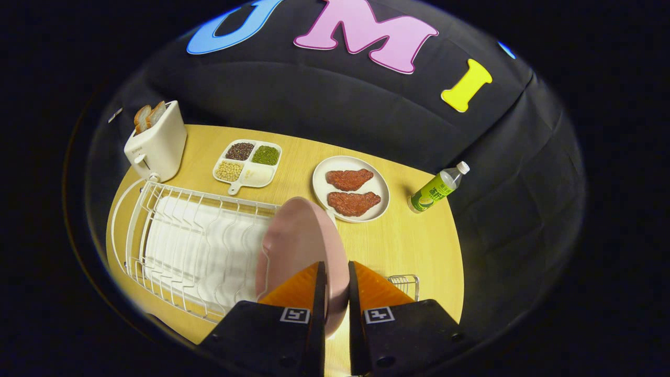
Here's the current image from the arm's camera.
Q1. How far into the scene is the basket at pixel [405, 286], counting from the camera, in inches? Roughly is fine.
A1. about 13 inches

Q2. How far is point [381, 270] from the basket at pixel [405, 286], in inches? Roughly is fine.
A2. about 3 inches

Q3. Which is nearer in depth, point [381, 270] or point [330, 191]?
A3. point [381, 270]

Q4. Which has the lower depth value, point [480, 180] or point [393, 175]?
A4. point [393, 175]

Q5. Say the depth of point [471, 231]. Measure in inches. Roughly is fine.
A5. about 27 inches

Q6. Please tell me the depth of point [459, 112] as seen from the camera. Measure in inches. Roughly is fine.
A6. about 18 inches

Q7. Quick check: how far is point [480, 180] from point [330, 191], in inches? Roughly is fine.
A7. about 31 inches

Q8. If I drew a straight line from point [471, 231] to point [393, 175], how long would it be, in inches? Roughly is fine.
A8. about 25 inches

